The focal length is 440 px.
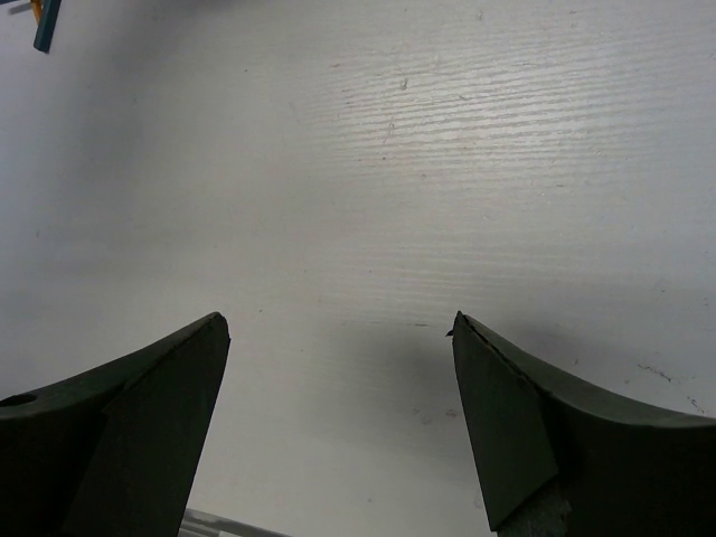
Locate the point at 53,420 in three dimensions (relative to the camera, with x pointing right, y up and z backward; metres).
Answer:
(-0.045, -0.021, -0.064)

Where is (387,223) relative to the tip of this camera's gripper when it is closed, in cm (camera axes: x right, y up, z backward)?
(2.2, 4.5, -9.1)

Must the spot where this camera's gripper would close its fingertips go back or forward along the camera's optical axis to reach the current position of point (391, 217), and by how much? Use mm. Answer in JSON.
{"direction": "forward", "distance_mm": 90}

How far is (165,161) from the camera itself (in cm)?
28.4

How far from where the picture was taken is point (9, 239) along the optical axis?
0.35 m

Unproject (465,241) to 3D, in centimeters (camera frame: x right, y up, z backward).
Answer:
(5.6, 1.8, -22.8)

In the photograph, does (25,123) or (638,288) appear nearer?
(638,288)

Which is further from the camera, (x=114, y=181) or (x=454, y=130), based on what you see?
(x=114, y=181)

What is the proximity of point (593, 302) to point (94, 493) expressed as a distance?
212 mm

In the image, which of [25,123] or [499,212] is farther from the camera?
[25,123]

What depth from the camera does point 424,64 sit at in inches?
8.73

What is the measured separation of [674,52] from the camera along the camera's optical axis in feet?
0.61

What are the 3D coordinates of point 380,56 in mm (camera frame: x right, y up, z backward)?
(12, 115, -228)

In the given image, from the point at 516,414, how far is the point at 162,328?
274 millimetres

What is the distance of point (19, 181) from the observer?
1.091 feet

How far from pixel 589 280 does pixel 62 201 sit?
35.3 centimetres

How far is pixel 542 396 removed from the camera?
80 mm

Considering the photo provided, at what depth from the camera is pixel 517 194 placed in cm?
21.6

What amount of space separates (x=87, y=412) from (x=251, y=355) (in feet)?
0.70

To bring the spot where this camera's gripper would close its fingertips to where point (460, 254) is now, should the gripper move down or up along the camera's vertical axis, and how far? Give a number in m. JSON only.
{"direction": "up", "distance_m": 0.027}

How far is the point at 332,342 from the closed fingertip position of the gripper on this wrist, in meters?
0.12

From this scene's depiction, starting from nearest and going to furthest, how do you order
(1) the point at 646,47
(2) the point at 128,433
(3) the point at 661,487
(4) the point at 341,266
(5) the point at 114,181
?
(3) the point at 661,487
(2) the point at 128,433
(1) the point at 646,47
(4) the point at 341,266
(5) the point at 114,181

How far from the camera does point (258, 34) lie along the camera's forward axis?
0.25m

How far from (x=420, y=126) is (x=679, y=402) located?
7.23 inches

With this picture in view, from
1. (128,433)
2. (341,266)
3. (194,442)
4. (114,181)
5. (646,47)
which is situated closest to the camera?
(128,433)

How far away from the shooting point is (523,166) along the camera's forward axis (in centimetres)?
21.3

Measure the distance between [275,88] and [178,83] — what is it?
0.229 feet
